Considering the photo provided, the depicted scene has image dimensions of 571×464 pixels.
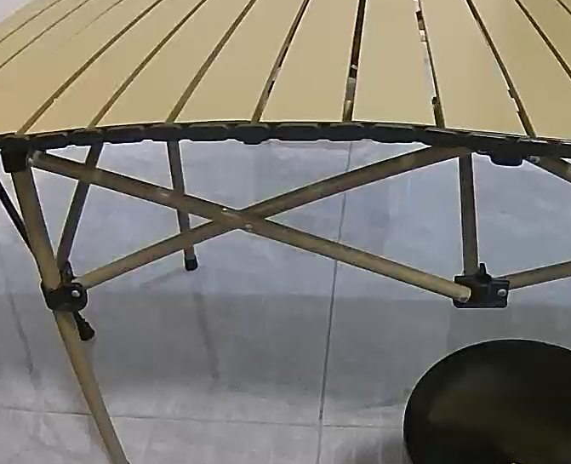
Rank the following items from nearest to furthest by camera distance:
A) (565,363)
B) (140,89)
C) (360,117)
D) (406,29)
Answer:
1. (360,117)
2. (140,89)
3. (565,363)
4. (406,29)

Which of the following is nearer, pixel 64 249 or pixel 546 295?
pixel 64 249

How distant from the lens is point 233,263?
1.107 metres

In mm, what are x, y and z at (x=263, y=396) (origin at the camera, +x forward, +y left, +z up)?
(860, 34, -224)

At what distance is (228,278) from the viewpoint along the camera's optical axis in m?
1.074

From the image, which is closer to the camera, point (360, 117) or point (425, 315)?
point (360, 117)

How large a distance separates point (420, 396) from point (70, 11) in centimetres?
62.5

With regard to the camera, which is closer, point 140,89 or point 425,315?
point 140,89

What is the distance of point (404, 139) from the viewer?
0.404 m

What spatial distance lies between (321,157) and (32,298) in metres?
0.675

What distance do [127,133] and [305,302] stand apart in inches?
24.55

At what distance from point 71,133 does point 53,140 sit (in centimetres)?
1.6

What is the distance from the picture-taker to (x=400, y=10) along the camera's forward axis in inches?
25.05

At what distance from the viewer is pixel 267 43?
55.2 centimetres

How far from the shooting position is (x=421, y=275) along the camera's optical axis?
1.752 ft

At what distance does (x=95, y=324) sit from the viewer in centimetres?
101.2

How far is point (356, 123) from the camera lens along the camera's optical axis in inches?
16.02

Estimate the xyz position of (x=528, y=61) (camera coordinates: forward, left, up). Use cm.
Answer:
(50.8, -19.8, 15.4)

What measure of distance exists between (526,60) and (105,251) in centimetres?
86.6

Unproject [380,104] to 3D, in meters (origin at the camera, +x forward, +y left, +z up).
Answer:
(0.431, -0.062, 0.089)

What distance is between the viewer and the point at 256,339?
0.953m

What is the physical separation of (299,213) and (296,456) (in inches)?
21.62

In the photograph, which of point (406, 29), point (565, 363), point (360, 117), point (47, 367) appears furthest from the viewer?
point (47, 367)
